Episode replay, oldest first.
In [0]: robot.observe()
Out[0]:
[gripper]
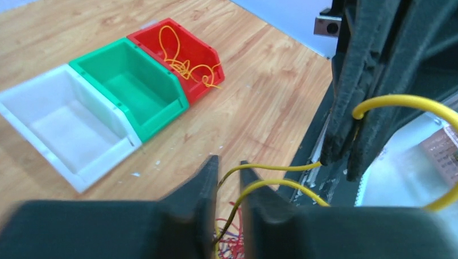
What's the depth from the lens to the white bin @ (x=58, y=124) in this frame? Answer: 43 cm.
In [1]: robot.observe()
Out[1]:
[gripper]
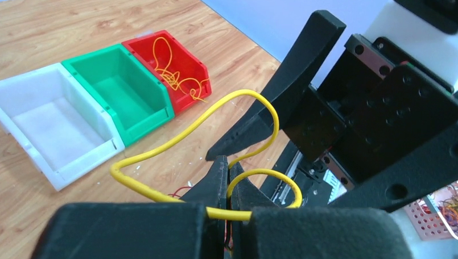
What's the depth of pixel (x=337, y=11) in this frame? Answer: 73 cm.
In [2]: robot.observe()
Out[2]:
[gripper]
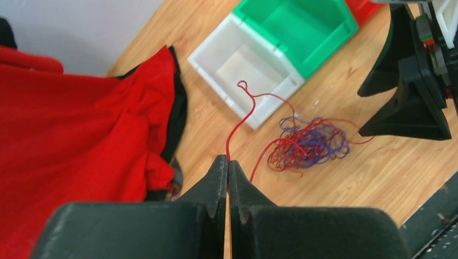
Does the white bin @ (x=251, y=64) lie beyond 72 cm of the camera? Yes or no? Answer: No.
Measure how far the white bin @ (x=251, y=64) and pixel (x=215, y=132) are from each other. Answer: 16 cm.
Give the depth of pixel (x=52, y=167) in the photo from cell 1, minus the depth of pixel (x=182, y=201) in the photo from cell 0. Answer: 32 cm.
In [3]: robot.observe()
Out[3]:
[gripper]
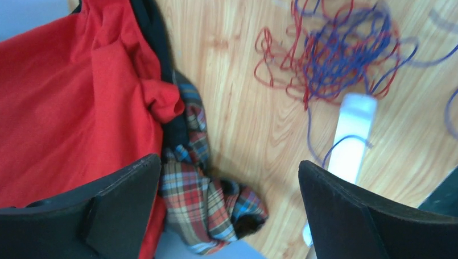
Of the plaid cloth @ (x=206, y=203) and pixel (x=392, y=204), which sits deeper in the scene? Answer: The plaid cloth @ (x=206, y=203).
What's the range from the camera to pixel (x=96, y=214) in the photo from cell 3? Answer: 8 cm.
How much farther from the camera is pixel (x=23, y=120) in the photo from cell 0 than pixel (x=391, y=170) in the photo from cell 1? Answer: 28 cm.
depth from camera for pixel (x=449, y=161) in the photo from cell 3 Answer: 22 cm.
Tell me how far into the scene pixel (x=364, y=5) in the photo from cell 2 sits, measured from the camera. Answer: 39 cm.
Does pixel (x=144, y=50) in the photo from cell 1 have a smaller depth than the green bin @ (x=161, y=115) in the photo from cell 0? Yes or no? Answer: No.
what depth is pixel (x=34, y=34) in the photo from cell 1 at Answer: 53 cm.
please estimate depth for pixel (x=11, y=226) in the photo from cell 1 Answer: 34 cm.
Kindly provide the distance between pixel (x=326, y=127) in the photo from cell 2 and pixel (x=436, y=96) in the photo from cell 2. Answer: 23 cm.
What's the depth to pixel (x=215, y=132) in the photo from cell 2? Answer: 49 cm.
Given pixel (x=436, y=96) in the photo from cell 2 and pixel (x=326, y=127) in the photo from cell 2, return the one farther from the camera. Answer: Pixel (x=326, y=127) in the photo from cell 2.
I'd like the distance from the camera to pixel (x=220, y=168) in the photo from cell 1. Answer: 12 cm.
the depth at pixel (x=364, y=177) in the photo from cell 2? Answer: 37 cm.
